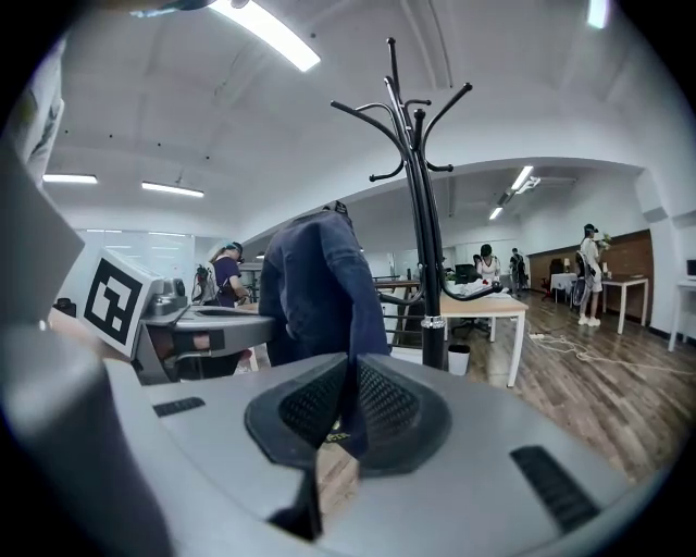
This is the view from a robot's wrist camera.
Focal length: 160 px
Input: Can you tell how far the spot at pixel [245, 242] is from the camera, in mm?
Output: Depth: 3574 millimeters.
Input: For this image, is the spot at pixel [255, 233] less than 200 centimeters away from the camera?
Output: no
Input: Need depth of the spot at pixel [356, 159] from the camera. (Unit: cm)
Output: The camera is 193.9 centimeters from the spot at pixel [356, 159].
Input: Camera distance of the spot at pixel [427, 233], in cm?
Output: Depth: 31.6 centimeters.
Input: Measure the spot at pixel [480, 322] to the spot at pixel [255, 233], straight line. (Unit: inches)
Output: Roughly 188.5 inches in a straight line.
